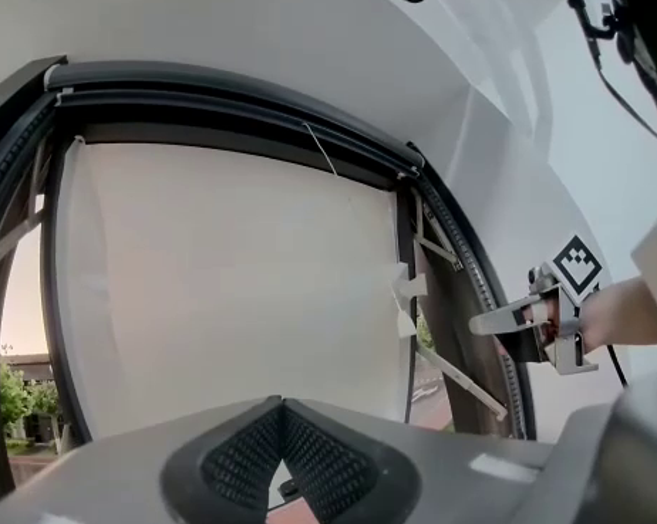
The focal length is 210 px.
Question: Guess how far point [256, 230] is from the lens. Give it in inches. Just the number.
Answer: 15.4

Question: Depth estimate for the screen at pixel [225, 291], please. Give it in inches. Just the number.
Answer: 13.2

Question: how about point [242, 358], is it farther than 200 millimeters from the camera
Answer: yes

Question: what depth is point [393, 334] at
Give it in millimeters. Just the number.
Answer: 602

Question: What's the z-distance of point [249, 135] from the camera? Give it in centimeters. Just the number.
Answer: 36.2

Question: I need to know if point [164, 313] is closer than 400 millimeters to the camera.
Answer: yes

